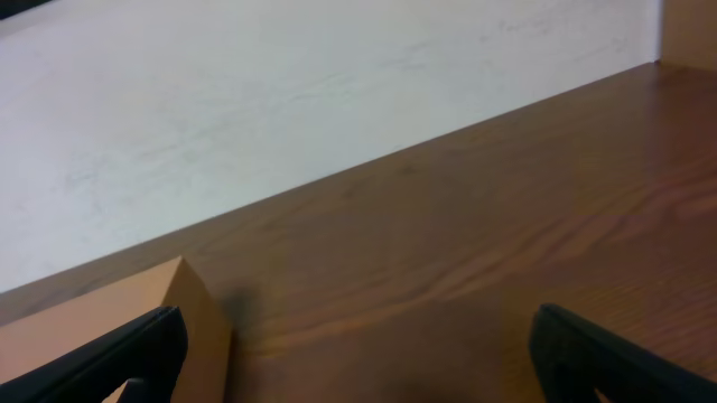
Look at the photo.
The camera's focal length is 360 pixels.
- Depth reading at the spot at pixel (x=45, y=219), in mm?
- 614 mm.
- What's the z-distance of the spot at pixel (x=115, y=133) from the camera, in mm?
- 563 mm.
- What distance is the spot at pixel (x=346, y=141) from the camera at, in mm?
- 615 mm.
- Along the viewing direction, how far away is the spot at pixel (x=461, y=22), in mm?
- 549 mm.
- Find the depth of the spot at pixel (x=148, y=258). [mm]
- 587 mm.
